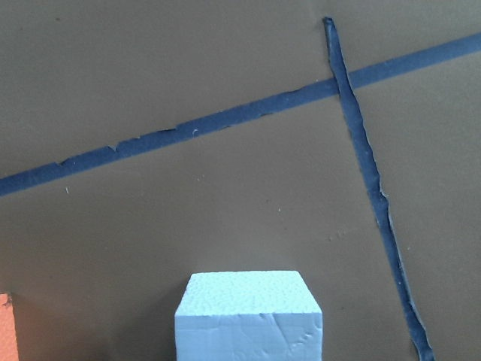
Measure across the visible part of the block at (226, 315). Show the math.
Real span ≈ 5.8 cm
Opposite edges: (174, 315), (322, 315)
Apparent span = 322 − 174 = 148 px
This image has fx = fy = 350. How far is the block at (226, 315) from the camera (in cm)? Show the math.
Depth = focal length × real span ÷ apparent span = 350 × 5.8 ÷ 148 = 13.7 cm
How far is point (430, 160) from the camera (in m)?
0.197
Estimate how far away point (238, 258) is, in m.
0.196
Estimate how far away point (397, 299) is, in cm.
19.8
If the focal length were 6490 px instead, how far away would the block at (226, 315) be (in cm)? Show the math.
Depth = focal length × real span ÷ apparent span = 6490 × 5.8 ÷ 148 = 254.3 cm
